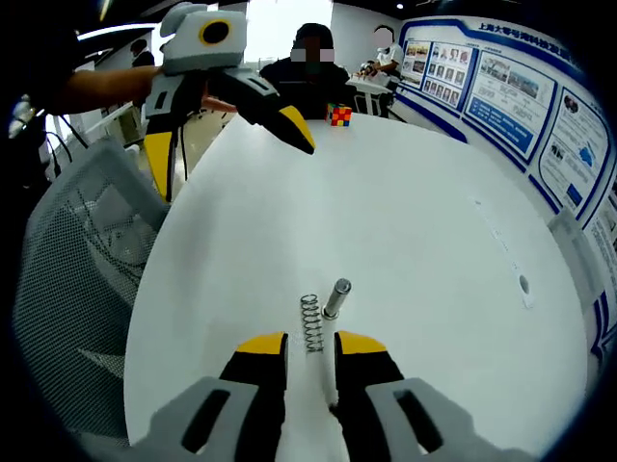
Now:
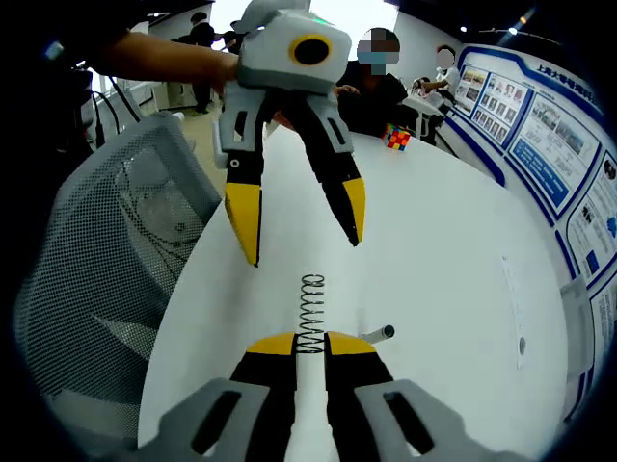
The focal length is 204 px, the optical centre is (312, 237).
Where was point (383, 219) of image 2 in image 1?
[333, 188]
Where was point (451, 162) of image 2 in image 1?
[401, 127]
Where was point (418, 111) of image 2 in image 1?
[366, 93]
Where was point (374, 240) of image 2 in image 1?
[326, 208]
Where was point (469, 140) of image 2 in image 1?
[423, 110]
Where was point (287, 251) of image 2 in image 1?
[237, 237]
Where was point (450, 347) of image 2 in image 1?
[441, 300]
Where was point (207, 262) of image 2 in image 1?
[164, 265]
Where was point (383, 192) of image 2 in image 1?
[330, 165]
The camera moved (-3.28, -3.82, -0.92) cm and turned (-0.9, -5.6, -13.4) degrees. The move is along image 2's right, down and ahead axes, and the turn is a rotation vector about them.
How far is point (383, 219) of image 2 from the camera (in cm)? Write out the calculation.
In image 1: (333, 188)
Lens distortion: small
With the camera's turn undone = (333, 188) rotated by (0.9, 5.6, 13.4) degrees = (365, 192)
Shift in y = 192 - 219 = -27 px
Pixels from centre = 192 - 237 = -45 px
Depth = (focal length * move down - pixels from centre * move ahead) / shift = (204 * (-3.82) - (-45) * (-0.92)) / (-27) = (-779.28 - 41.4) / (-27) = -820.68 / (-27) = 30.4 cm
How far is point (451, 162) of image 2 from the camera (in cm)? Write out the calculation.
In image 1: (401, 127)
Lens distortion: too large to triangulate
Depth ≈ 55.4 cm
